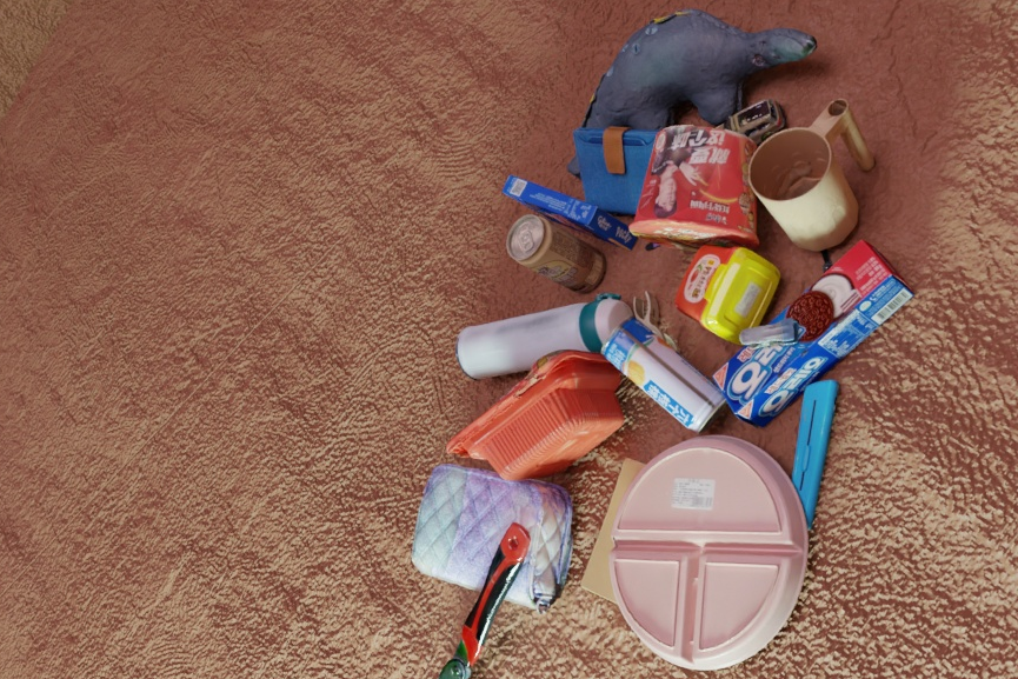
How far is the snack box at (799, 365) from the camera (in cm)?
105.6
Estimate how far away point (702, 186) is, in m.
1.076
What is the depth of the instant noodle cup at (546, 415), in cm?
115.7
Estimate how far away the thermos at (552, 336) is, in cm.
125.2
